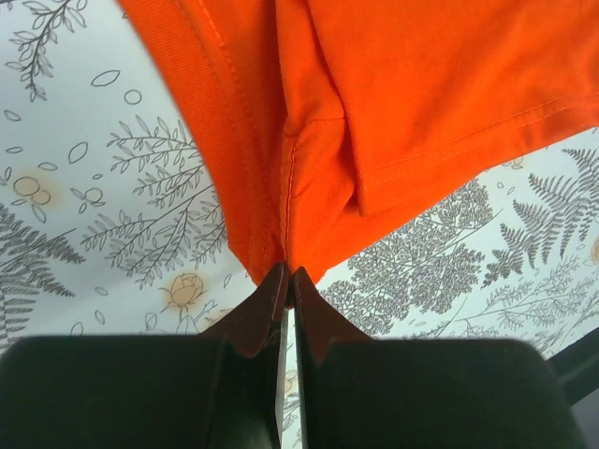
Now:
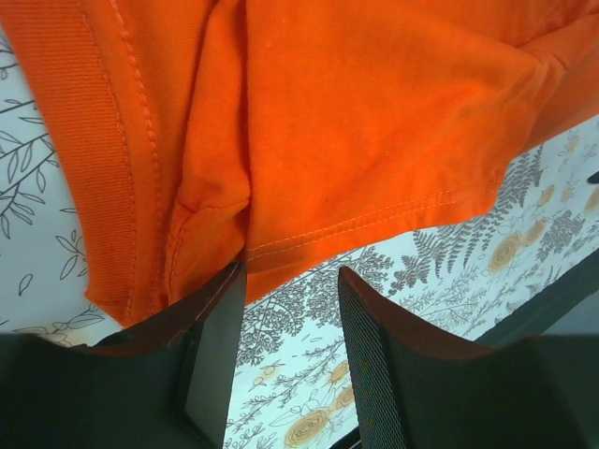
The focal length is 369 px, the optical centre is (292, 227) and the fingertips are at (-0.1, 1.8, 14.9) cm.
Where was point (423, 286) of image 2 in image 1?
[518, 277]
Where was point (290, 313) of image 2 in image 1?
[397, 301]
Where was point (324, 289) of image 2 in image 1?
[424, 281]
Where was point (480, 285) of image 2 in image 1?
[585, 275]
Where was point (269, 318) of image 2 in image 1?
[380, 305]
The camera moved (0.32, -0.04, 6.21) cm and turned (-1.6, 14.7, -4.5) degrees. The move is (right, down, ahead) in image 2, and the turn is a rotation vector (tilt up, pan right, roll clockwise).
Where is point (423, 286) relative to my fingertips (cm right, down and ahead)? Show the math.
Match in image 1: (518, 277)
Lens distortion: small, but the parallax is too slight for a reliable depth
Depth by eye ≈ 26.3 cm
Right of the camera = (x − centre x) × depth ÷ focal length = (423 − 292) × 26.3 ÷ 369 = 9.3 cm
Down from the camera = (y − centre y) × depth ÷ focal length = (286 − 227) × 26.3 ÷ 369 = 4.2 cm
Offset = (right, down, depth) − fingertips = (9.3, 4.2, 26.3) − (-0.1, 1.8, 14.9) = (9.4, 2.4, 11.4) cm
Between the fingers? no
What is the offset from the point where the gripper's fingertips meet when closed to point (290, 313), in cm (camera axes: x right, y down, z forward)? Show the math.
Match in image 1: (397, 301)
Lens distortion: small
With the camera's turn undone = (397, 301) rotated by (1.6, -14.7, 4.5) degrees = (294, 292)
Shift in y = 292 − 313 = -21 px
Pixels from centre = 292 − 227 = 65 px
Depth = (focal length × move down − pixels from centre × move ahead) ÷ shift = (369 × (-0.04) − 65 × 6.21) ÷ (-21) = (-14.76 − 403.65) ÷ (-21) = -418.41 ÷ (-21) = 19.9 cm
Right of the camera = (x − centre x) × depth ÷ focal length = (290 − 292) × 19.9 ÷ 369 = -0.1 cm
Down from the camera = (y − centre y) × depth ÷ focal length = (313 − 227) × 19.9 ÷ 369 = 4.6 cm
Offset = (right, down, depth) − fingertips = (-0.1, 4.6, 19.9) − (-0.1, 1.8, 14.9) = (0.0, 2.8, 5.0) cm
Between the fingers? no
